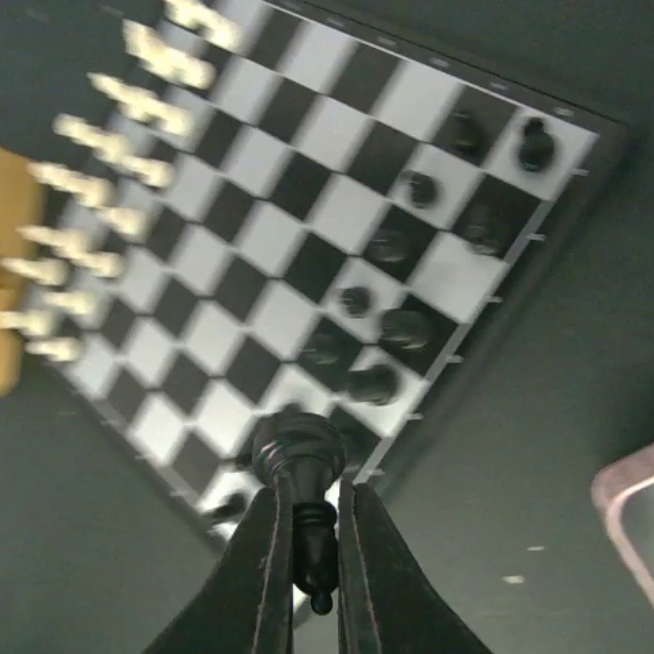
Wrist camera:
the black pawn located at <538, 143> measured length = 0.9 inches
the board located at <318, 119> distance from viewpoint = 11.0 inches
